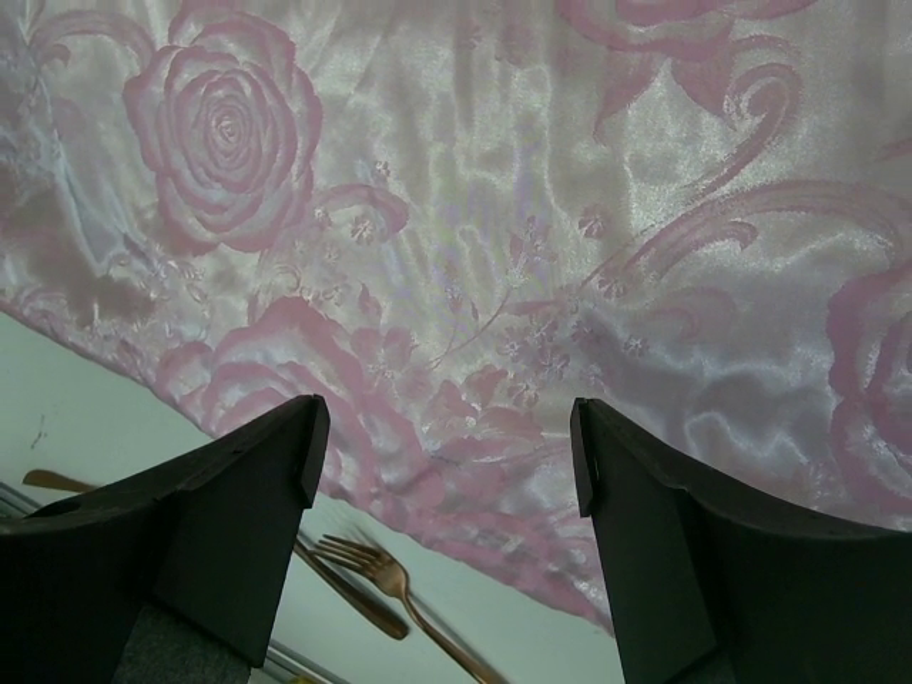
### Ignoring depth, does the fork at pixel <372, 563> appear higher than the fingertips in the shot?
no

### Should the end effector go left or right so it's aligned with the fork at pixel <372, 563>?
left

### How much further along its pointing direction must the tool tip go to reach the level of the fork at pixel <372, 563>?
3.2 cm

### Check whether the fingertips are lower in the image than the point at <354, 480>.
no

